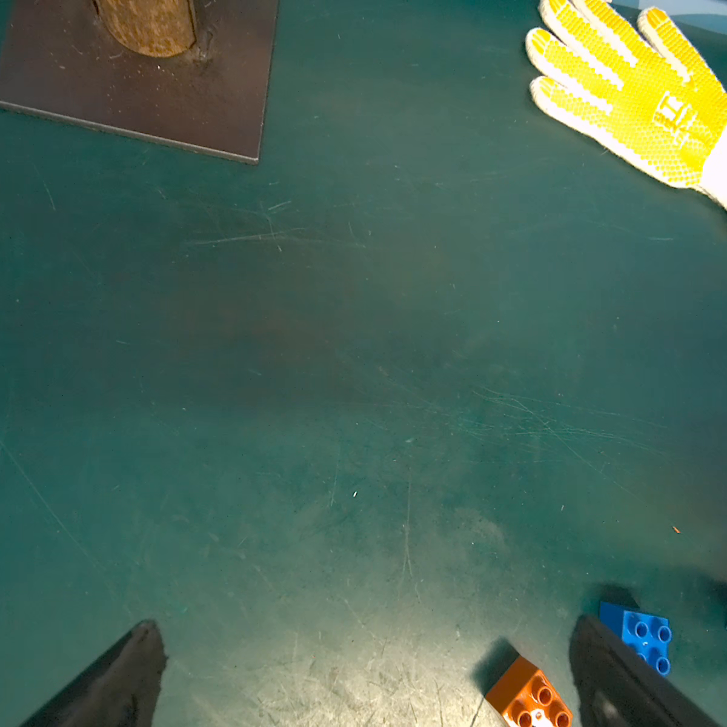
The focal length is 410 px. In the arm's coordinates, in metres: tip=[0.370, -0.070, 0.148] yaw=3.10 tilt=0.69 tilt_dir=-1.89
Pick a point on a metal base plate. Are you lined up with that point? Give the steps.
Metal base plate: pixel (189, 102)
Where the gripper would land if it went straight down: (314, 527)
Offset right in the picture ≈ -0.081 m
Offset up in the picture ≈ 0.238 m
Picture right, in the arm's axes = (cos(yaw), sin(yaw)) = (cos(3.10), sin(3.10)) = (-0.999, 0.042)
Picture up, in the arm's axes = (-sin(yaw), cos(yaw)) = (-0.042, -0.999)
Move = offset right × picture right + offset up × picture up = -0.081 × (-0.999, 0.042) + 0.238 × (-0.042, -0.999) = (0.071, -0.241) m
Goal = tip + move = (0.370, -0.070) + (0.071, -0.241) = (0.441, -0.311) m
Distance to move = √(0.071² + (-0.241)²) = 0.251 m
Lined up (within 0.02 m)? 0.251 ≥ 0.02, so no
